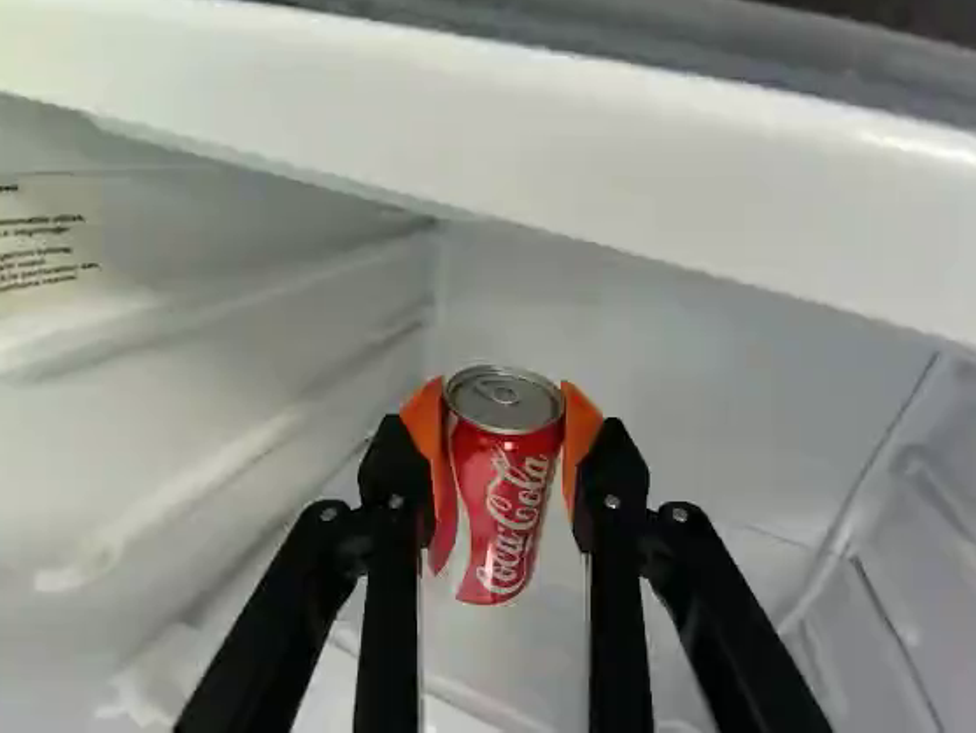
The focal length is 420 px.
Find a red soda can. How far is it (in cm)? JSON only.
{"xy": [503, 409], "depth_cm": 17.8}
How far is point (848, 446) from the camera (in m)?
0.304
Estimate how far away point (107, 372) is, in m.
0.138
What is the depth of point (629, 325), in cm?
32.6
